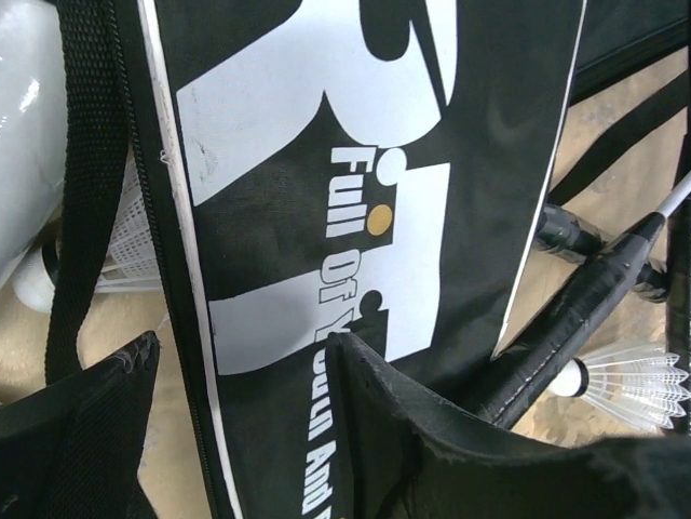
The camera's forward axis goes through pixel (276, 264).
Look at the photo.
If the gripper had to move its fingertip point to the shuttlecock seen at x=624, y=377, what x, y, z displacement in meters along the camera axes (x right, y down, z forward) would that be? (0.232, 0.048, 0.148)
